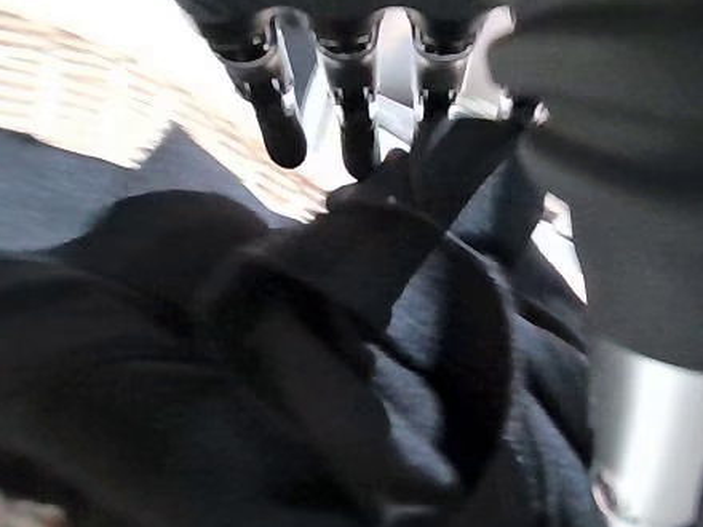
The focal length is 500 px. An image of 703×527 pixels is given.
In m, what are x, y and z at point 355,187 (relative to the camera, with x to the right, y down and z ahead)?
(0.001, -0.020, 0.136)

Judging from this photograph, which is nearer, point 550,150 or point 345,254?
point 550,150

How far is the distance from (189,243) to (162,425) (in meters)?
0.050

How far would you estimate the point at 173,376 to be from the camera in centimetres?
9.5

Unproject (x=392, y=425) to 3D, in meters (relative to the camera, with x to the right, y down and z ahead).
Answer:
(0.008, 0.030, 0.091)

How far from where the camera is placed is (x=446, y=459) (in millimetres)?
90

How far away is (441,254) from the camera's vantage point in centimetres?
11.5

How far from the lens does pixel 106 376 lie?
9.4cm

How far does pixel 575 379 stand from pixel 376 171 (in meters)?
0.079

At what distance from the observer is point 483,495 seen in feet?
0.281

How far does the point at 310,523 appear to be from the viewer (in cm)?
8.2

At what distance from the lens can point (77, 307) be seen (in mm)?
102

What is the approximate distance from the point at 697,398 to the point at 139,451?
86 mm

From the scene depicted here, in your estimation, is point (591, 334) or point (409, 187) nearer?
point (591, 334)

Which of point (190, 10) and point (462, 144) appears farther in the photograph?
point (462, 144)

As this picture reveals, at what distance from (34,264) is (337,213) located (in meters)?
0.066

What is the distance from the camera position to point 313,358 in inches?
3.86
